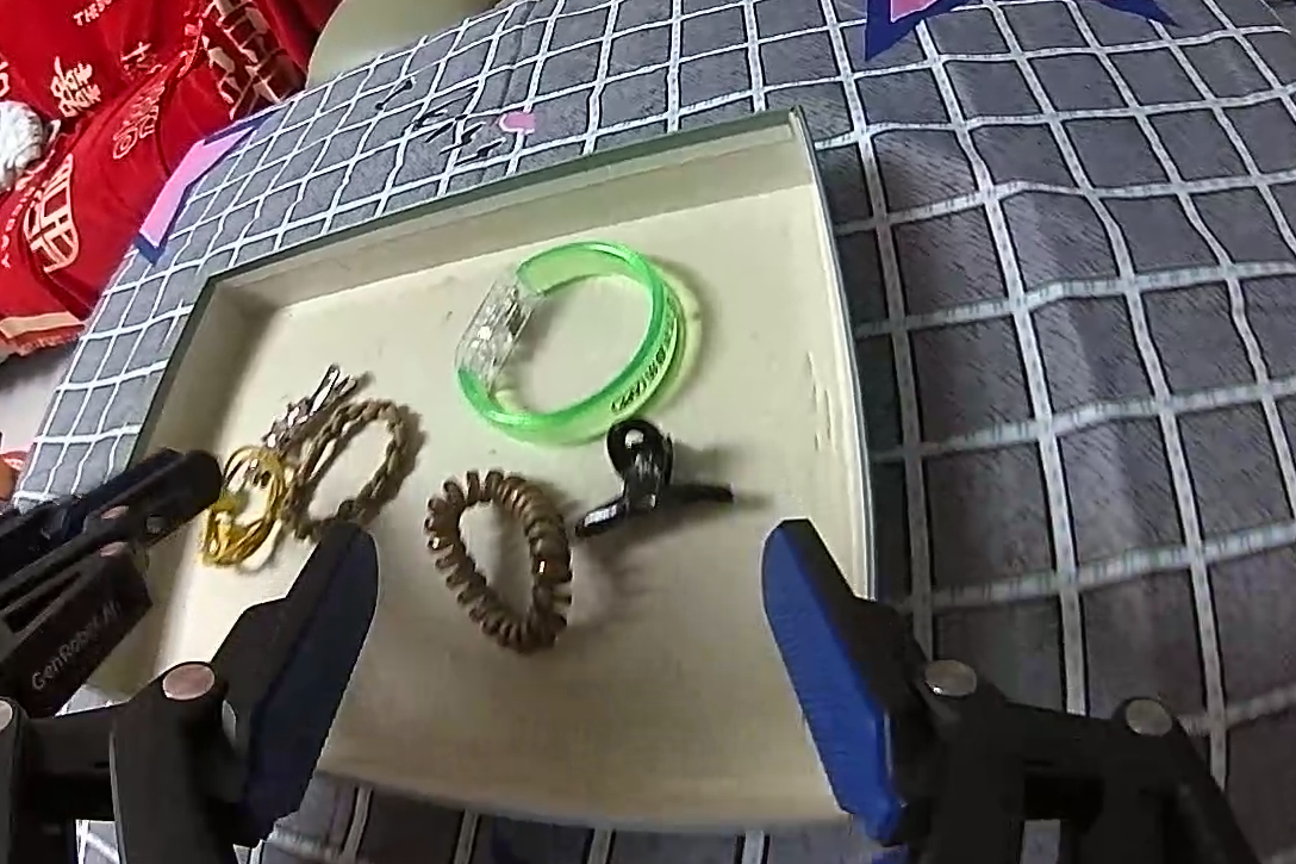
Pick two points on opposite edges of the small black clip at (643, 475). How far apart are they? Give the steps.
True span ≈ 2.6 cm
Edges: (630, 419), (653, 513)
Apparent span = √((653 - 630)² + (513 - 419)²) = 97 px
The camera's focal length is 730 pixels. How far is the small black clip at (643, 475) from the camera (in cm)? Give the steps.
Distance from the camera = focal length × true span / apparent span = 730 × 2.6 / 97 = 19.6 cm
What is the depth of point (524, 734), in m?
0.18
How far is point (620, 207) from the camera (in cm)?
27.1
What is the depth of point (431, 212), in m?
0.29
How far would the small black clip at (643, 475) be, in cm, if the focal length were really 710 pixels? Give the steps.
Distance from the camera = focal length × true span / apparent span = 710 × 2.6 / 97 = 19.0 cm
